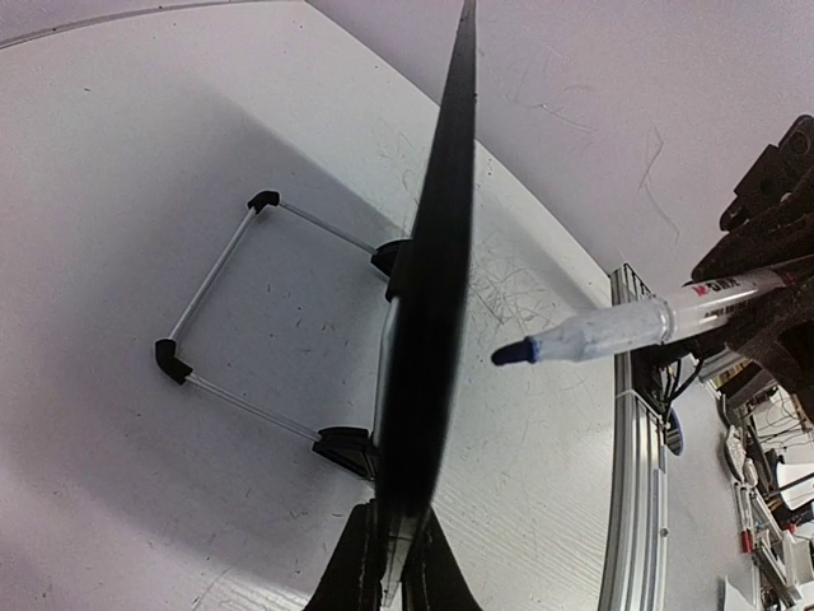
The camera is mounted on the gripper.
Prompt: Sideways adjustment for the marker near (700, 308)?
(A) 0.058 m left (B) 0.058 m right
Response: (B)

